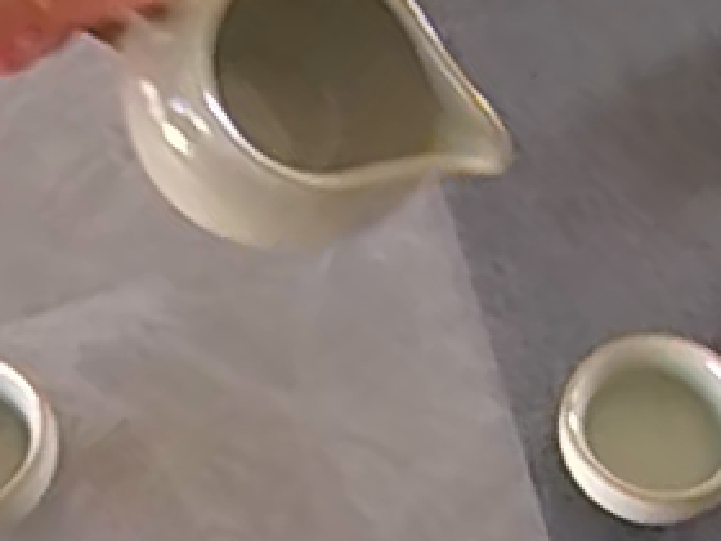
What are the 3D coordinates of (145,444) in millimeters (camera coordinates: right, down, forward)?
(-70, 57, 493)

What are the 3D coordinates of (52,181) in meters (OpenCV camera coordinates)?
(-0.111, -0.032, 0.556)

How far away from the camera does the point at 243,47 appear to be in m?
0.429

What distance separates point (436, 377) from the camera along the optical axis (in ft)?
1.648

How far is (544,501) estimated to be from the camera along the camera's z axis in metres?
0.474

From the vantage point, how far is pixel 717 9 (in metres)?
0.600

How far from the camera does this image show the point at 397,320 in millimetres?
515

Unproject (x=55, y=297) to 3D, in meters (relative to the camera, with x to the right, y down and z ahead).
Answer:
(-0.104, 0.010, 0.526)

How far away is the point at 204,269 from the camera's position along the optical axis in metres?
0.531

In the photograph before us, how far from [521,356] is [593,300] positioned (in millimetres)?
35

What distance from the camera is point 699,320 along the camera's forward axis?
51.3cm

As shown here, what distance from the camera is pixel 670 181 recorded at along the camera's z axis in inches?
21.59

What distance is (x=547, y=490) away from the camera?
0.476 metres

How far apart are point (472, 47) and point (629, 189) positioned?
9.2 centimetres
